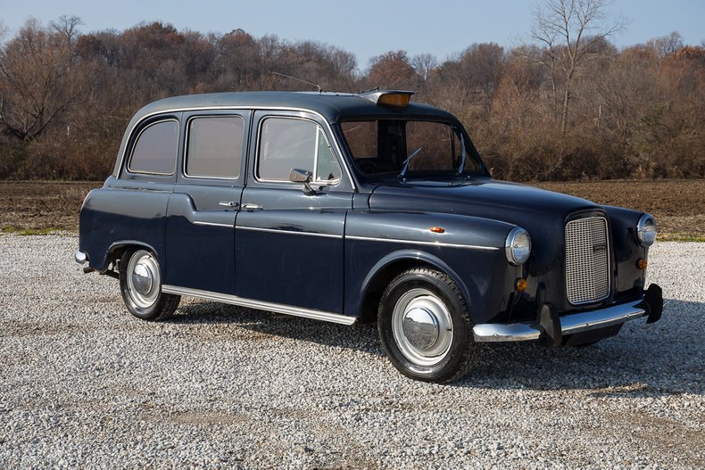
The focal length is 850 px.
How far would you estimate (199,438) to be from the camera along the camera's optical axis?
4.73 metres

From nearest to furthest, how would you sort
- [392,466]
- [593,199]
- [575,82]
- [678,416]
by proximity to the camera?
[392,466] < [678,416] < [593,199] < [575,82]

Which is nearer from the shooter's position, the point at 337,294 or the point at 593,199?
the point at 337,294

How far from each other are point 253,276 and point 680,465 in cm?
353

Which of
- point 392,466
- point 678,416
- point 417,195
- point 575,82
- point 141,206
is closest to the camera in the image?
point 392,466

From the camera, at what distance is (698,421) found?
5086 mm

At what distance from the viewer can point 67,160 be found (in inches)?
1293

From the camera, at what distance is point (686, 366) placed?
6352 millimetres

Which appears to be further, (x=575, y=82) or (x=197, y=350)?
(x=575, y=82)

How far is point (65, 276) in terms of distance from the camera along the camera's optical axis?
10.7 metres

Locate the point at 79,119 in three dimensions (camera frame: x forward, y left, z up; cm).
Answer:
(3938, 1265, 538)

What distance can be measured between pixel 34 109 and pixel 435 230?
39.0 metres

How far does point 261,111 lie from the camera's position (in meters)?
6.97

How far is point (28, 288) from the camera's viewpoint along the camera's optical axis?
9.73m

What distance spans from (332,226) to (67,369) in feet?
7.26

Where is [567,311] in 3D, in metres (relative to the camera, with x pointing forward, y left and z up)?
(5.77, -1.46, -0.52)

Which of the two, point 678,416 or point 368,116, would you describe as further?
point 368,116

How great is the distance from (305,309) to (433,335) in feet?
3.72

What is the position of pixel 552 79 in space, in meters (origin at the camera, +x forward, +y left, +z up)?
(54.12, -12.77, 9.90)

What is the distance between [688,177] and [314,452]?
101 feet

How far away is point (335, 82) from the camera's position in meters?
58.9

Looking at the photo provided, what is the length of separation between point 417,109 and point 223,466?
387 cm

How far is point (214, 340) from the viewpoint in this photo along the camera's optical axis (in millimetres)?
7191
